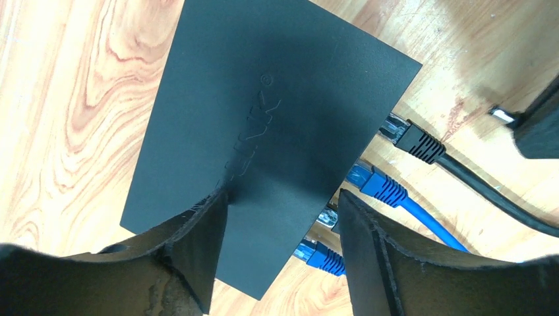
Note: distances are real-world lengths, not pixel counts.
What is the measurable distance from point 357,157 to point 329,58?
0.149 feet

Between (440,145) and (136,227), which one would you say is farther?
(136,227)

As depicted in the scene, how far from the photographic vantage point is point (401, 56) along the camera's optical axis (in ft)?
0.367

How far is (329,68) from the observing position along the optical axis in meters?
0.118

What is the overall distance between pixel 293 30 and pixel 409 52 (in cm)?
5.8

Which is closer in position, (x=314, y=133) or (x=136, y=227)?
(x=314, y=133)

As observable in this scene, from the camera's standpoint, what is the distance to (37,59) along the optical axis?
0.171 m

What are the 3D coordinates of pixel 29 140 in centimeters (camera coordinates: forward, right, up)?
(19.5, -17.6, 1.4)

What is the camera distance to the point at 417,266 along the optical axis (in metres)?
0.062

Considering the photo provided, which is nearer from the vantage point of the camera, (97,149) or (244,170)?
(244,170)

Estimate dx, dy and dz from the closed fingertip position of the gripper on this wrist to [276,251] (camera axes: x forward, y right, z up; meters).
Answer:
(0.009, -0.003, -0.033)

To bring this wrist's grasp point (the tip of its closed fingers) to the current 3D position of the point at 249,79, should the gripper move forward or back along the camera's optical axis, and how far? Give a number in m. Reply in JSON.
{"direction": "back", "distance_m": 0.023}

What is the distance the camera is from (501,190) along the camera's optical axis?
14.9 cm

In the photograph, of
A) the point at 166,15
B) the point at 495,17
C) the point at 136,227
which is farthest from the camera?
the point at 136,227

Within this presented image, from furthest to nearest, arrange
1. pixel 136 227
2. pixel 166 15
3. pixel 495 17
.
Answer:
pixel 136 227, pixel 166 15, pixel 495 17

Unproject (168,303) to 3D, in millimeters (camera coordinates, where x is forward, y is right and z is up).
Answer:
(72, -30, -37)

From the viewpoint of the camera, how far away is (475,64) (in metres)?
0.130

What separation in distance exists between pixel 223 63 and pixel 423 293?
0.112 metres

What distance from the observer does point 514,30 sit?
123mm

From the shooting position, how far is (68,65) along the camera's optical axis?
168 mm

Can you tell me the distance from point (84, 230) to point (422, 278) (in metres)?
0.245

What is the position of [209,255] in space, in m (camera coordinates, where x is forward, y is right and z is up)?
(0.111, -0.030, -0.037)

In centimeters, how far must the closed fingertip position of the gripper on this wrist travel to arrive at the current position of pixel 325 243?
5.5

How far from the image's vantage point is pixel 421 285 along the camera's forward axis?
6.1 cm

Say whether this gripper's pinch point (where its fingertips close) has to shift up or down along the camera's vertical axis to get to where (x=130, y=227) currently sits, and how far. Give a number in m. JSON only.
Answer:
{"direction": "down", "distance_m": 0.023}

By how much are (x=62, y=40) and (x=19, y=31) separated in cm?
2.8

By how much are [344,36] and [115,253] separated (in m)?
0.106
